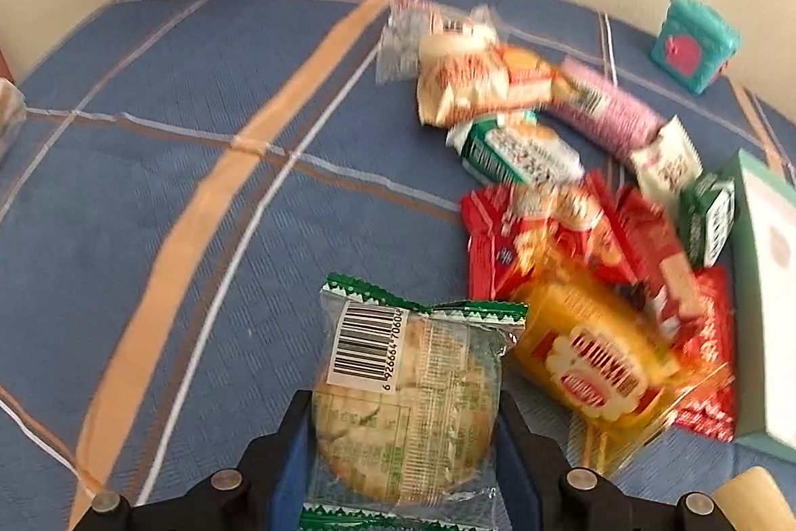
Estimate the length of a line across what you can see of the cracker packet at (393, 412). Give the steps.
Actual size ≈ 4.9 cm
Edge pixels: (312, 400), (492, 427)
Size in the image = √((492 - 312)² + (427 - 400)²) = 182 px
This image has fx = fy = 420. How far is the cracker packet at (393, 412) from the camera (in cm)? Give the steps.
Distance from the camera = focal length · actual size / size in the image = 420 · 4.9 / 182 = 11.3 cm
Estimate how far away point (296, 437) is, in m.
0.095
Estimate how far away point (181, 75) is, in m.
0.271
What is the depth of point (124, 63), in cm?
28.6
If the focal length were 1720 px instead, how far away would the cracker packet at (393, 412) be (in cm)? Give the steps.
Distance from the camera = focal length · actual size / size in the image = 1720 · 4.9 / 182 = 46.3 cm
